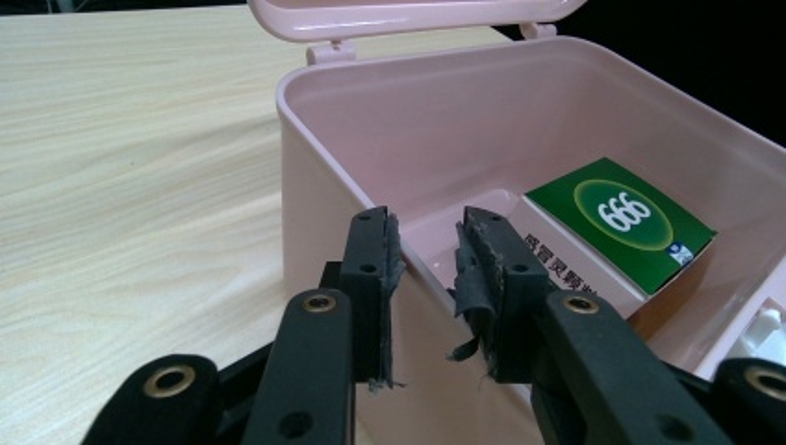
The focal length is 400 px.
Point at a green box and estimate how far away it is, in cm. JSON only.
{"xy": [646, 234], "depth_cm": 20.6}
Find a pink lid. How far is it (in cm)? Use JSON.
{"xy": [301, 21], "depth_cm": 15.6}
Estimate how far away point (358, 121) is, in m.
0.191
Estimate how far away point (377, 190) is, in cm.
23.8
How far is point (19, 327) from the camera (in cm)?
19.2
